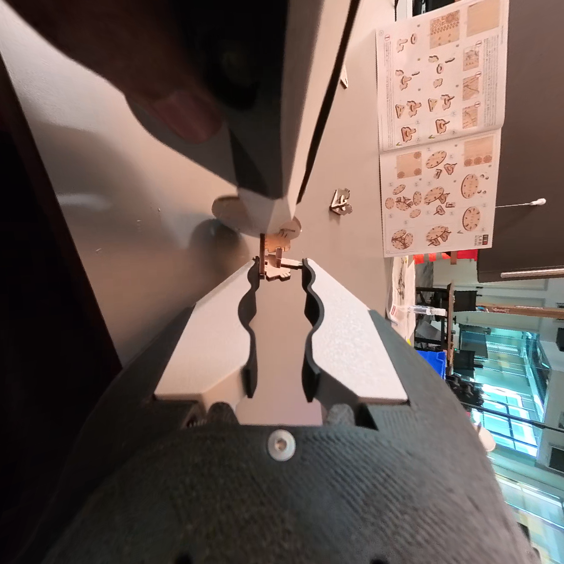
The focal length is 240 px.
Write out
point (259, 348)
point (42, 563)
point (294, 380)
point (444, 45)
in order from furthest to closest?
point (444, 45) > point (294, 380) > point (259, 348) > point (42, 563)

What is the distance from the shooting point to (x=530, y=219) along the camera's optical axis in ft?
1.277

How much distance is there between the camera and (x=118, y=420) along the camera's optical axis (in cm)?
5.8

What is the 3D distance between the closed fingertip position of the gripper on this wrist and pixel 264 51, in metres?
0.120

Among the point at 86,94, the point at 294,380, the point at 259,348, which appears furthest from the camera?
the point at 294,380

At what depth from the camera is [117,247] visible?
0.355 feet

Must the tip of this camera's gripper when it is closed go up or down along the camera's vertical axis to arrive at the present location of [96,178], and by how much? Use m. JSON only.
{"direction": "up", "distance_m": 0.030}

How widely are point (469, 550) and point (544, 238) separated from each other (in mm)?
551

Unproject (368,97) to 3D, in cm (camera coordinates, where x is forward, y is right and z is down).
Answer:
(35.2, 12.9, -27.4)

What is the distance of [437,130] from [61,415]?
52.3cm

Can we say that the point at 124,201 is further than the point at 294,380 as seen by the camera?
No

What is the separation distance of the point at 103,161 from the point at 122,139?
0.047ft

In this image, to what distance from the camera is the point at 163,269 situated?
125 millimetres

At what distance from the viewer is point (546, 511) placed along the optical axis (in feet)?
15.212

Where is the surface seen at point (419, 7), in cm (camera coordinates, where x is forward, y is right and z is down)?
(139.3, 81.0, -161.8)

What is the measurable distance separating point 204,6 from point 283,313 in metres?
0.189

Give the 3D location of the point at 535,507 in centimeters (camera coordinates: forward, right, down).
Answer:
(473.8, 506.7, 450.8)

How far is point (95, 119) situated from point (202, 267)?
0.080 meters

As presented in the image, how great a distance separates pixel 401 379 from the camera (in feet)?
0.221

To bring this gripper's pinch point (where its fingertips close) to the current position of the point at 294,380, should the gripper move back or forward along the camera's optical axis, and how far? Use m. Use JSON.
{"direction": "forward", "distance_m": 0.075}

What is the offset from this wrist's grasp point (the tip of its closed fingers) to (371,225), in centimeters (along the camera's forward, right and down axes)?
(23.9, 14.8, -7.9)

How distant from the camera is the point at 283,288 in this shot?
0.208m

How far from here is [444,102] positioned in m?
0.364

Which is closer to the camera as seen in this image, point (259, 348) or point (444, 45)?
point (259, 348)

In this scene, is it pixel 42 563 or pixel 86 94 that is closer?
pixel 42 563

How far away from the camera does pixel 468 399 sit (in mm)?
2023

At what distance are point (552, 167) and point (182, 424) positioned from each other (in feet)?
1.893
